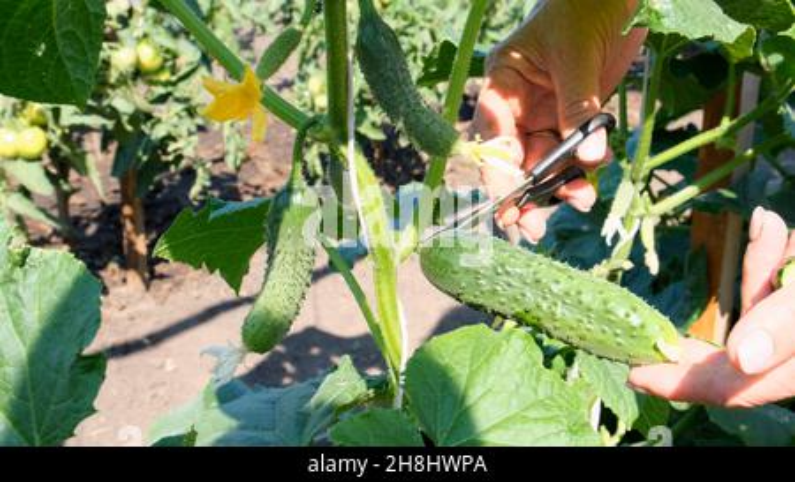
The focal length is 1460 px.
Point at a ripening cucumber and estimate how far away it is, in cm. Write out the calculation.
Pixel: (550, 297)
Edge pixels: (421, 248), (677, 348)
Size in pixels = √((677 − 421)² + (348 − 248)²) = 275 px
True size ≈ 13.2 cm
Depth = focal length × true size ÷ size in pixels = 1460 × 13.2 ÷ 275 = 70.1 cm
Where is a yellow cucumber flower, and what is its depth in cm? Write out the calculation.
Pixel: (237, 103)
Edge pixels: (204, 78), (265, 122)
Size in pixels = √((265 − 204)² + (122 − 78)²) = 75 px
True size ≈ 3.4 cm
Depth = focal length × true size ÷ size in pixels = 1460 × 3.4 ÷ 75 = 66.2 cm
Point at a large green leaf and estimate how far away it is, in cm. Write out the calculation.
Pixel: (264, 412)
Edge pixels: (151, 433), (366, 392)
Size in pixels = √((366 − 151)² + (433 − 392)²) = 219 px
True size ≈ 12.6 cm
Depth = focal length × true size ÷ size in pixels = 1460 × 12.6 ÷ 219 = 84.0 cm
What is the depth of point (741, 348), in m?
0.690
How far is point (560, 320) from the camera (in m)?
0.700
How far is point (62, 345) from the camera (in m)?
0.750
